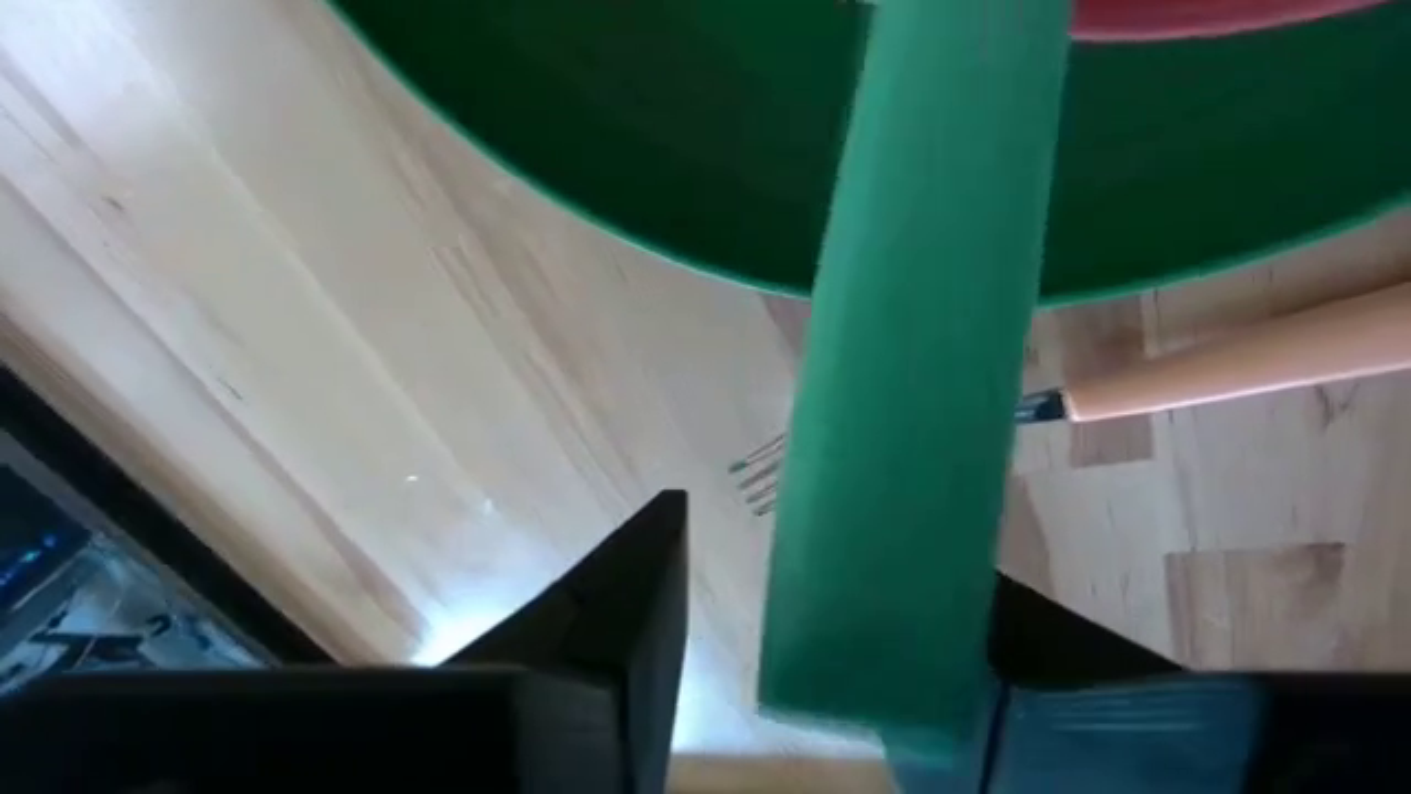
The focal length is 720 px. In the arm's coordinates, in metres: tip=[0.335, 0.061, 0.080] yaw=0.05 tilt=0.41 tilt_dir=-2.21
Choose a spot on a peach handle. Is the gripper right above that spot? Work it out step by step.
Peach handle: pixel (1345, 340)
Going straight down, the gripper lands at: (849, 262)
Offset right in the picture ≈ 0.114 m
Offset up in the picture ≈ -0.006 m
Picture right, in the arm's axes = (cos(yaw), sin(yaw)) = (cos(0.05), sin(0.05)) = (0.999, 0.050)
Picture up, in the arm's axes = (-sin(yaw), cos(yaw)) = (-0.050, 0.999)
Move = offset right × picture right + offset up × picture up = 0.114 × (0.999, 0.050) + (-0.006) × (-0.050, 0.999) = (0.114, 0.000) m
Goal = tip + move = (0.335, 0.061) + (0.114, 0.000) = (0.449, 0.061) m
Distance to move = √(0.114² + 0.000²) = 0.114 m
Lined up (within 0.02 m)? 0.114 ≥ 0.02, so no
